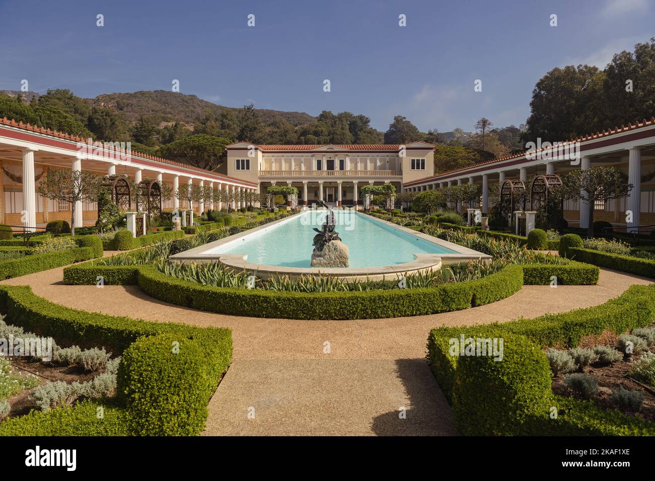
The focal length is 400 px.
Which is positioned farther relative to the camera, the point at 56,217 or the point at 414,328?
the point at 56,217

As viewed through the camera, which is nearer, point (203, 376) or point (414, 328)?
point (203, 376)

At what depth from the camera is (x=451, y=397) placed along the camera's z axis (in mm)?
3344

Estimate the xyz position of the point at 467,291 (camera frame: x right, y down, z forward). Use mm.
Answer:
(2190, 801, 6309)

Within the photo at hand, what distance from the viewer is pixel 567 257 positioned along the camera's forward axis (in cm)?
1137

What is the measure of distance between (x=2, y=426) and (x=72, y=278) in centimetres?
620

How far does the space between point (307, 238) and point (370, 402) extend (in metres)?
14.5

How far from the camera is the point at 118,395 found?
119 inches

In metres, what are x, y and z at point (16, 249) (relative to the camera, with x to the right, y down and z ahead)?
(-8.53, 0.26, 11.06)

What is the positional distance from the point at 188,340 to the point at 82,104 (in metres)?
67.8

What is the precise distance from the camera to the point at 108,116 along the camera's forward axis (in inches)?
2181

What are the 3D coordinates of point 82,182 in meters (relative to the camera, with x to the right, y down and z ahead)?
(-9.51, -2.26, 15.66)

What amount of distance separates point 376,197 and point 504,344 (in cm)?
4070

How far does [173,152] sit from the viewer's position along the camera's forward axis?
188 feet

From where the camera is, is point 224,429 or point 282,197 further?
point 282,197

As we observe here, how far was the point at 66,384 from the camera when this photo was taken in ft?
12.0

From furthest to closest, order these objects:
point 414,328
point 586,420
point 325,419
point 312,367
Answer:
point 414,328
point 312,367
point 325,419
point 586,420

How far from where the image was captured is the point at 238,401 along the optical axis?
3367 millimetres

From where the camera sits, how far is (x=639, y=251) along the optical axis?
10.6m

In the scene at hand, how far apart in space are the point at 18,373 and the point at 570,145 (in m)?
20.2

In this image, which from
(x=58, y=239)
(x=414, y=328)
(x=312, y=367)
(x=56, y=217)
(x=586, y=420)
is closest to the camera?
(x=586, y=420)

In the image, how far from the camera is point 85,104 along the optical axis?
5934cm

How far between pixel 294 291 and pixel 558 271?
5366 millimetres
